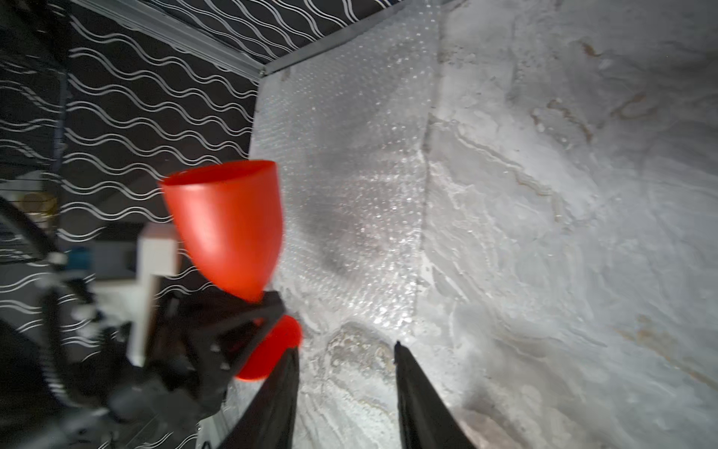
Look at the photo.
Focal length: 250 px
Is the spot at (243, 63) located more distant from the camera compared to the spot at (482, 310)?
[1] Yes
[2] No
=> 1
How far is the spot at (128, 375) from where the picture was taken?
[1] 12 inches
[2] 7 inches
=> 2
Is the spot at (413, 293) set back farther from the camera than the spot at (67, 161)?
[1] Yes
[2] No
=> 2
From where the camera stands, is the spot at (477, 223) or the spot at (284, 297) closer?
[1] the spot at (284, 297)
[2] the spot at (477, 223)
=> 2
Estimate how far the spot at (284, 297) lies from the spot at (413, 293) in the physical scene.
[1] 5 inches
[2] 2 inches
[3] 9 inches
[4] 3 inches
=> 3
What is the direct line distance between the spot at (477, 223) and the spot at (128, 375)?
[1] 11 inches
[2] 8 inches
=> 1
